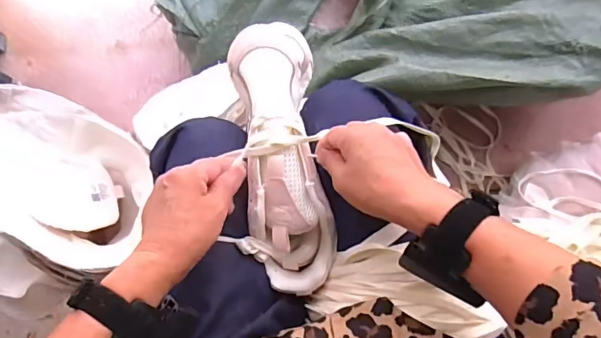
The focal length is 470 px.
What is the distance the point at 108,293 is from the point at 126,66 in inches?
29.37

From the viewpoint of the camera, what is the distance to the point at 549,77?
0.669 meters

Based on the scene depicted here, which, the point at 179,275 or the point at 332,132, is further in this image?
the point at 332,132

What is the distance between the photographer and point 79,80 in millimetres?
950

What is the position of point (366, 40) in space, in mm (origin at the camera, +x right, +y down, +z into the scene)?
(98, -192, 717)

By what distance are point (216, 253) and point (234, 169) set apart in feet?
0.281

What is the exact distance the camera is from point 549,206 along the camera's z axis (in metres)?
0.723

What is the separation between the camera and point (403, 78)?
0.661 meters

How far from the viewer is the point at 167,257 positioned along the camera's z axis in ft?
1.089

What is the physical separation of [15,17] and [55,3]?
0.095m

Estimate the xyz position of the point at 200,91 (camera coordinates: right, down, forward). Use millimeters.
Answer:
(-162, -123, 756)

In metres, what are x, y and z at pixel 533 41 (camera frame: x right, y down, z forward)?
(0.320, -0.174, 0.667)

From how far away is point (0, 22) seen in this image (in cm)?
99.7

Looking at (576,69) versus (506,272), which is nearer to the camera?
(506,272)

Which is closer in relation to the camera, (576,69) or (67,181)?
(67,181)

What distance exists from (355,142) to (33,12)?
92.3cm

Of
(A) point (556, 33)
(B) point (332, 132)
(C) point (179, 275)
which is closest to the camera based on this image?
(C) point (179, 275)

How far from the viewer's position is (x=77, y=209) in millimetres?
508

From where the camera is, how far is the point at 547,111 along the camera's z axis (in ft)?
3.005

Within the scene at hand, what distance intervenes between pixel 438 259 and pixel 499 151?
621 millimetres

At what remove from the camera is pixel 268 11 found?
765 millimetres

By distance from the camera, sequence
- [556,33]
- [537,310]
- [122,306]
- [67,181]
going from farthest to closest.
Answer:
1. [556,33]
2. [67,181]
3. [122,306]
4. [537,310]

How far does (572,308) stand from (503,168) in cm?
65.6
